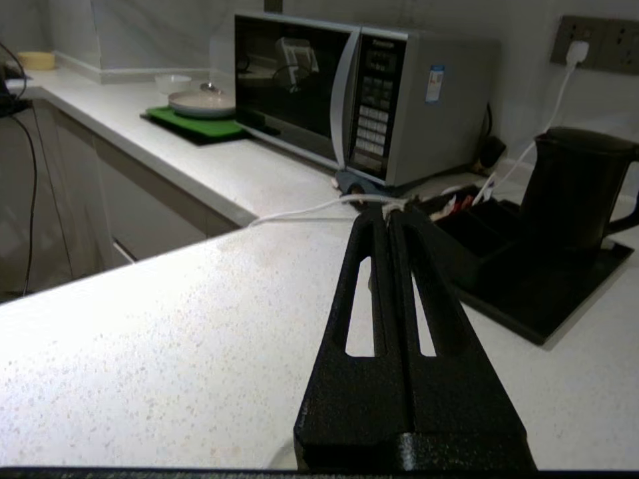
From the camera's point of view, which is nearer: the spot at (243, 175) or the matte-black kettle seen at (578, 186)? Reply in plain English. The matte-black kettle seen at (578, 186), by the look of it.
Guess how far the spot at (382, 157) is from the lens. Tell me briefly. 78.0 centimeters, roughly.
Compute the norm of the vector from the spot at (382, 157) to the matte-black kettle seen at (578, 186). Answer in a sentence. It comes to 32.1 centimeters.
Please estimate how far the spot at (212, 148) lies from the spot at (215, 104). Tell me briefly. Just about 23.6 centimeters.
In this picture, how far from the camera is the spot at (215, 104)? Answer in a sentence. The depth is 118.6 centimeters.
What's the depth of the spot at (102, 93) in this frame? Answer in a sentence. I'd say 138.9 centimeters.
